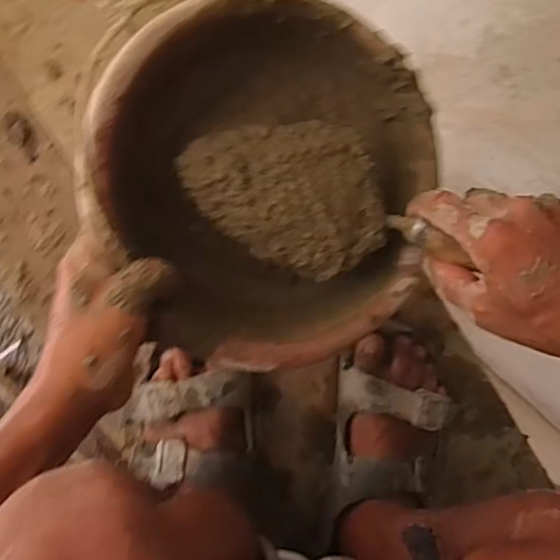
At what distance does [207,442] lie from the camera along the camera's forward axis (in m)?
0.531

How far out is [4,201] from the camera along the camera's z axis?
51.5 centimetres

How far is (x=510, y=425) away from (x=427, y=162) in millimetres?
342

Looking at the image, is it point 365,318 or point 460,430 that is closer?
point 365,318

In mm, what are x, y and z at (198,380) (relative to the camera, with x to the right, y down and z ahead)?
(-76, 88, 537)

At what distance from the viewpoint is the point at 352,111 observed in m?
0.421

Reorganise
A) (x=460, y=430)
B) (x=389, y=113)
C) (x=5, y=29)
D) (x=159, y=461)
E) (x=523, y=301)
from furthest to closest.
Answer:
(x=460, y=430) → (x=159, y=461) → (x=5, y=29) → (x=389, y=113) → (x=523, y=301)

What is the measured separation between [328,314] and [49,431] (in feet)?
0.666

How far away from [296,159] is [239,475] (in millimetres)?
315

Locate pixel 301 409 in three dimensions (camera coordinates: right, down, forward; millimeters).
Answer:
(21, 123, 592)

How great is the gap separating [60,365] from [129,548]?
13.8cm

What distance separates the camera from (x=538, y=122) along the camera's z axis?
84.1 cm

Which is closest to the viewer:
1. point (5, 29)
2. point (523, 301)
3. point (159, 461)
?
point (523, 301)

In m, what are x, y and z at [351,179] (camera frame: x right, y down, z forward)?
(0.047, -0.069, 0.368)

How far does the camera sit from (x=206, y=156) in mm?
356

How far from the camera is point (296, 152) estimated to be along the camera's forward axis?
357 mm

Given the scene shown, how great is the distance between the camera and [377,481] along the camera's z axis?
1.767 feet

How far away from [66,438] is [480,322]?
243 mm

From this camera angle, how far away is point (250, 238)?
372 mm

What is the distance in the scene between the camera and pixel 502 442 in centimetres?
63.1

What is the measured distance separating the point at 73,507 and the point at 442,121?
109.3 centimetres

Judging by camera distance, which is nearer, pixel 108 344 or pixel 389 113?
pixel 108 344

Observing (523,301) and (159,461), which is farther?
(159,461)
